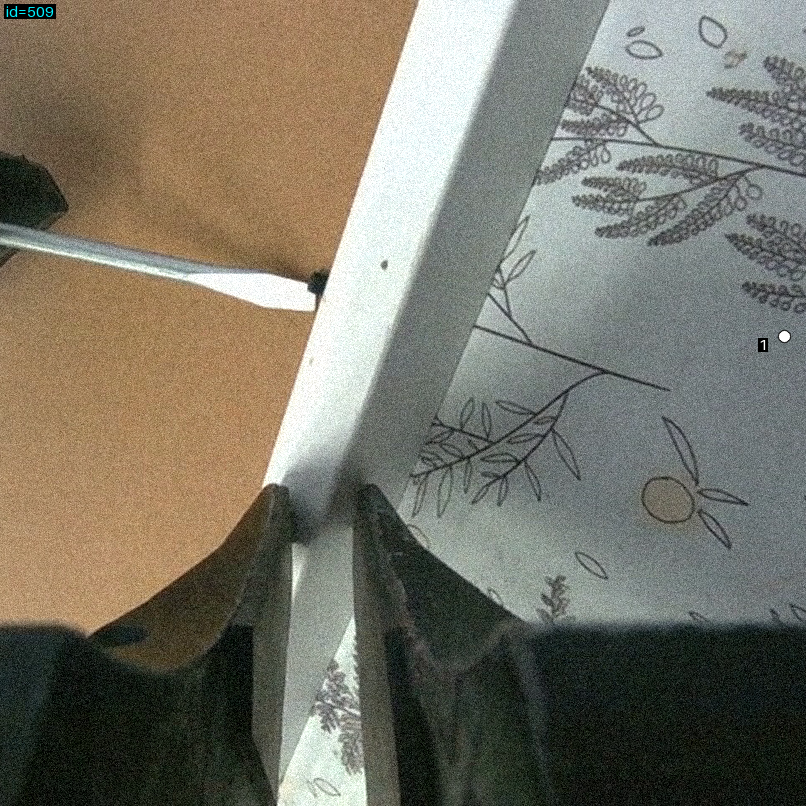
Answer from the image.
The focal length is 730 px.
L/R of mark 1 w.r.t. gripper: right
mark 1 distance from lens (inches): 4
